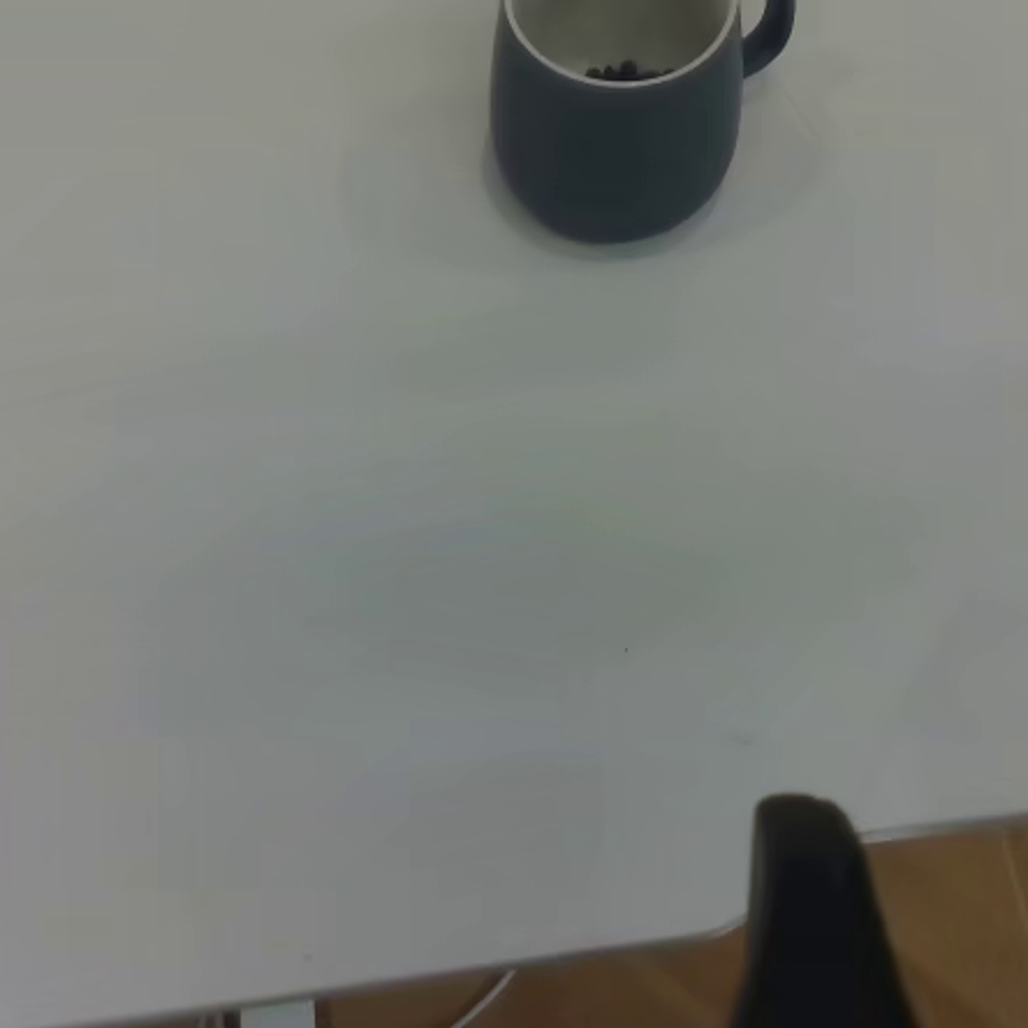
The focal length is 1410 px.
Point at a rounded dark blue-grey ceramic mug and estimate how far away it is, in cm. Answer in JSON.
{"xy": [607, 160], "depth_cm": 49.8}
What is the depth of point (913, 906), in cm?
126.9
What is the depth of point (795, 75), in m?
0.57
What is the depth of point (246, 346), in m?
0.52
